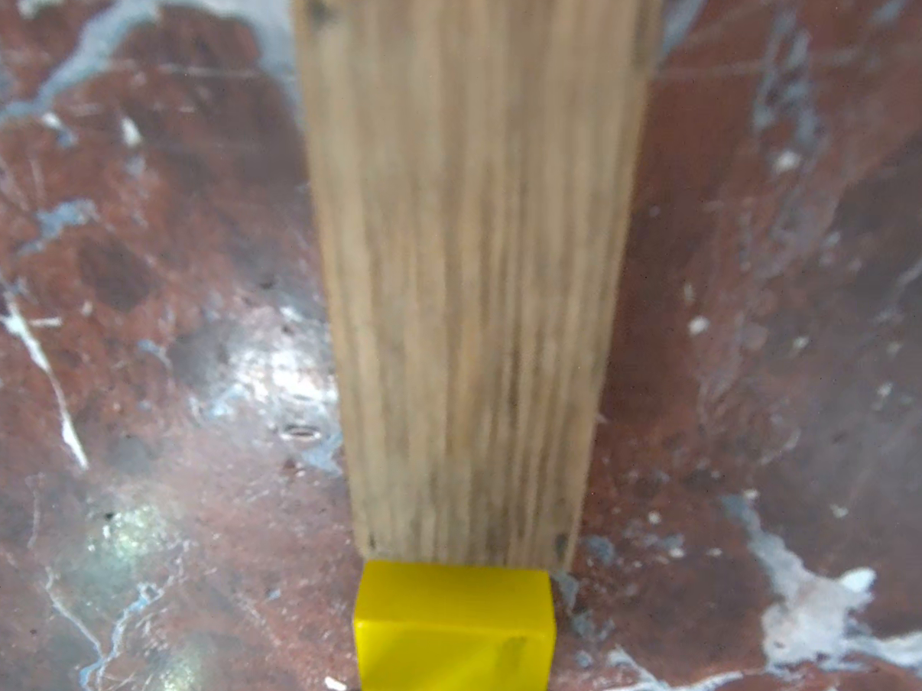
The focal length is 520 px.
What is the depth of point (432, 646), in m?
0.079
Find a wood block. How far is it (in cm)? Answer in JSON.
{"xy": [473, 83], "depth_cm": 4.3}
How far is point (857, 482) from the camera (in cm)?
7.6
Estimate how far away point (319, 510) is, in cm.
8.7
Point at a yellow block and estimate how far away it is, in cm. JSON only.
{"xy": [452, 628], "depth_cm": 7.7}
